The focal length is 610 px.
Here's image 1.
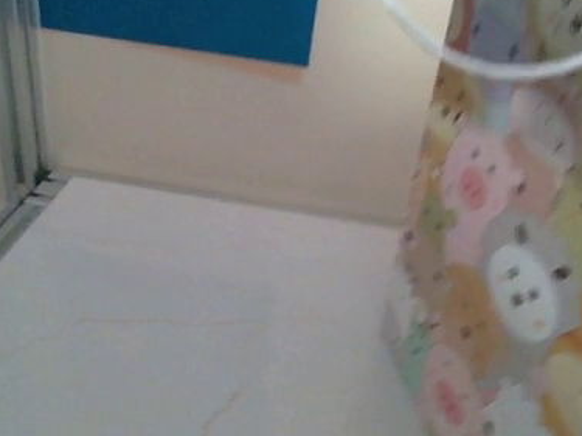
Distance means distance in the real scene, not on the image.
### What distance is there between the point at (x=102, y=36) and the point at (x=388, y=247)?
~0.323 m

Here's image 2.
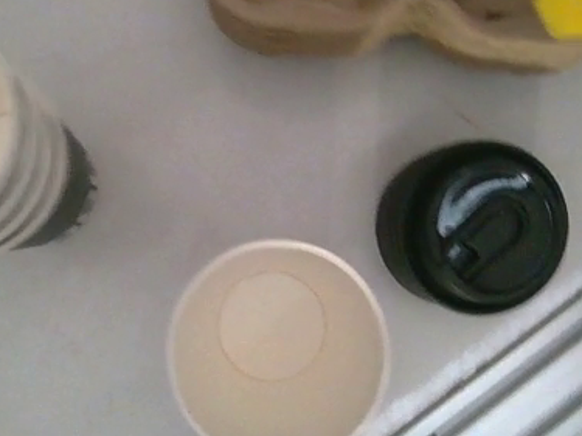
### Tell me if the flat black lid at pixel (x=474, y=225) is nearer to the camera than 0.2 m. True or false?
False.

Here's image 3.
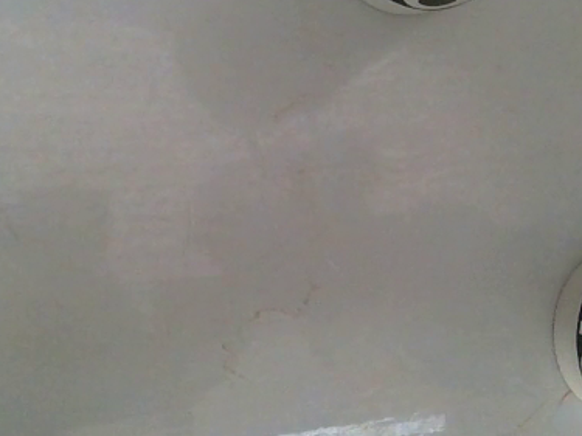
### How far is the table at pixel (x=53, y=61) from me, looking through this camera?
Roughly 0.159 m.

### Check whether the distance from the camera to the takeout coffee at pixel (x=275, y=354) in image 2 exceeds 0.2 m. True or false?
True.

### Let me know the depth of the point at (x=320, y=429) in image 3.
Close to 0.186 m.

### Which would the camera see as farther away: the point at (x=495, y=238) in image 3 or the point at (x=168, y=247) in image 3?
The point at (x=495, y=238) in image 3 is the more distant one.

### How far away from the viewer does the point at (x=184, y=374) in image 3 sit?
Maybe 0.172 m.

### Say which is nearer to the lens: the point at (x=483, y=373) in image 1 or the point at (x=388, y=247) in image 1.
The point at (x=483, y=373) in image 1, it seems.

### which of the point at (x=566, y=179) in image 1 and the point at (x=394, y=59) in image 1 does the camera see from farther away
I'd go with the point at (x=394, y=59) in image 1.

